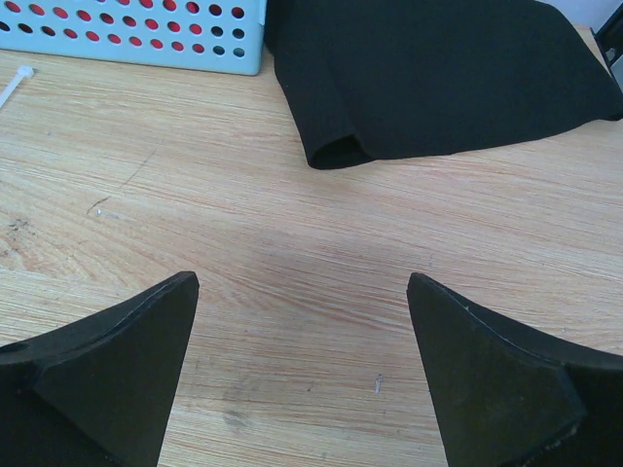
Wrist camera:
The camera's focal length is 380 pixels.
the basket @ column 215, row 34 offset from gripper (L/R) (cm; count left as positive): +6.9
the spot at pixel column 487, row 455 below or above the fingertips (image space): below
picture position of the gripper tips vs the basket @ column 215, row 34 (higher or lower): lower
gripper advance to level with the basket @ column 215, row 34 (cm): 19.9
